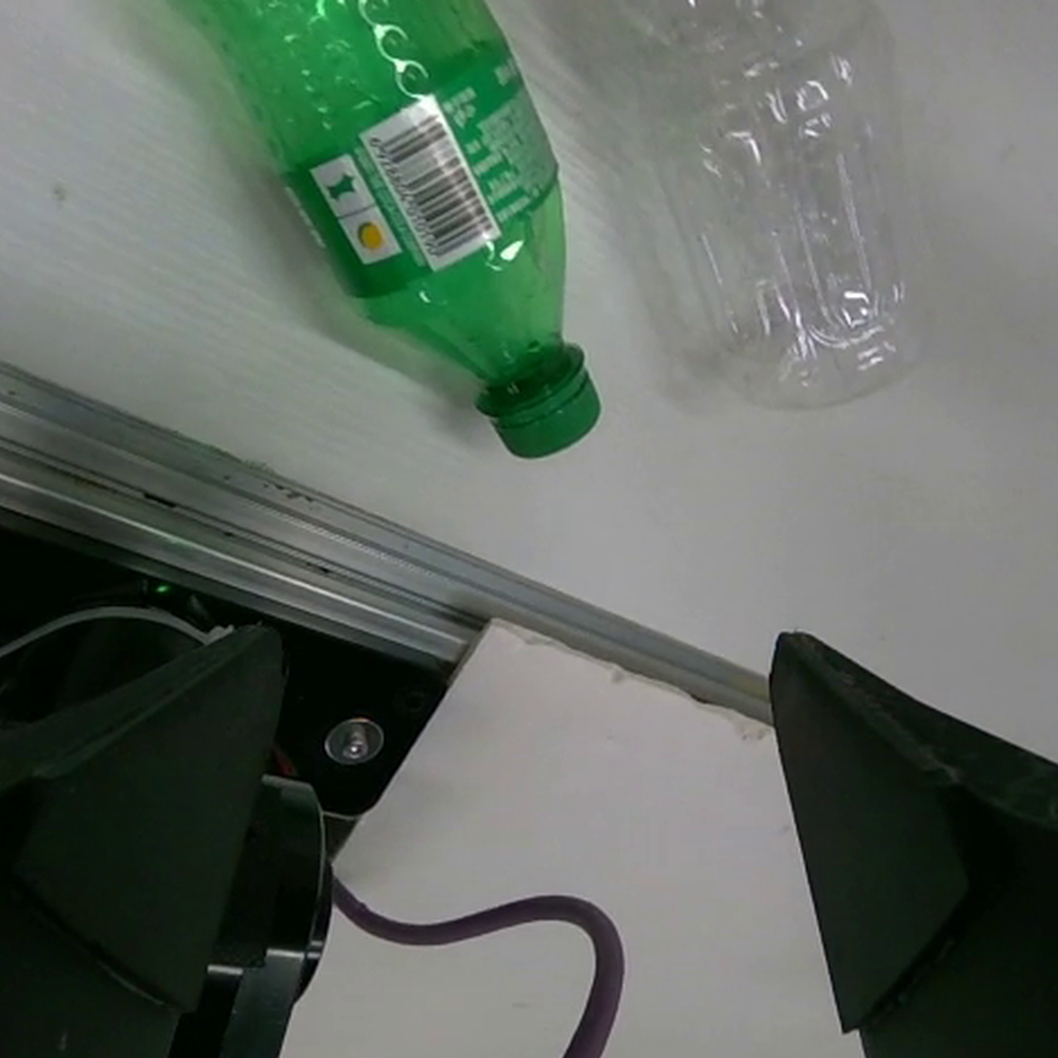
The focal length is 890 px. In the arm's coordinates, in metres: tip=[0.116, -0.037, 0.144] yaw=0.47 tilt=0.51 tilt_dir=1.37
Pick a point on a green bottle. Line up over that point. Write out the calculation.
Green bottle: pixel (393, 111)
Going straight down, the gripper lands at: (386, 400)
Error right in the image ≈ -0.002 m
Error up in the image ≈ 0.080 m
Image right, in the arm's axes = (cos(yaw), sin(yaw)) = (cos(0.47), sin(0.47)) = (0.892, 0.453)
Image up, in the arm's axes = (-sin(yaw), cos(yaw)) = (-0.453, 0.892)
Move = error right · image right + error up · image up = -0.002 · (0.892, 0.453) + 0.080 · (-0.453, 0.892) = (-0.038, 0.070) m
New position = tip + move = (0.116, -0.037) + (-0.038, 0.070) = (0.078, 0.033) m
Length of the move = √((-0.038)² + 0.070²) = 0.080 m
Lined up to begin with (within 0.02 m)? 0.080 ≥ 0.02, so no
